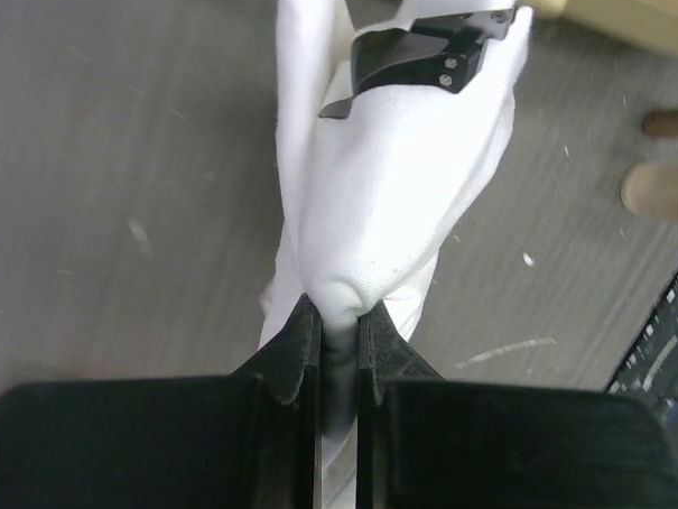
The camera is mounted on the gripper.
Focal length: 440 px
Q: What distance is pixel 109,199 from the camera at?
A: About 28.2 centimetres.
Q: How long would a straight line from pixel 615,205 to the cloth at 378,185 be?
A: ~28.0 centimetres
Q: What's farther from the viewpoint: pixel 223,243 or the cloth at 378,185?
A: pixel 223,243
